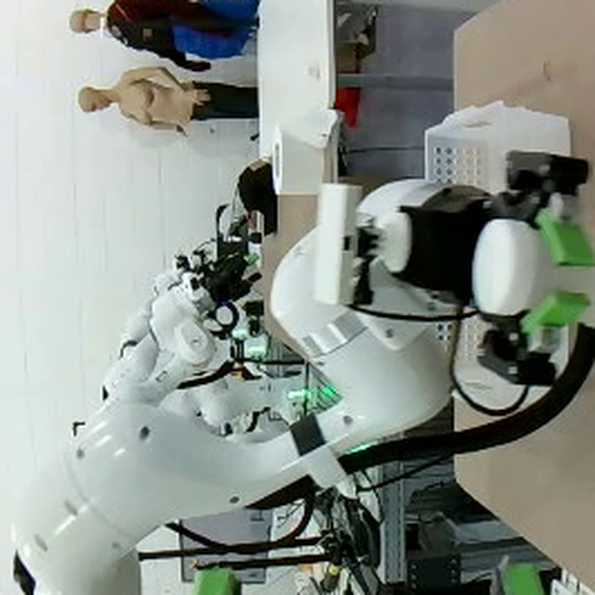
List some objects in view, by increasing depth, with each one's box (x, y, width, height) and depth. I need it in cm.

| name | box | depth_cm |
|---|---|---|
| white plastic basket | [425, 103, 145, 89] | 87.3 |
| mannequin | [78, 67, 181, 65] | 415.6 |

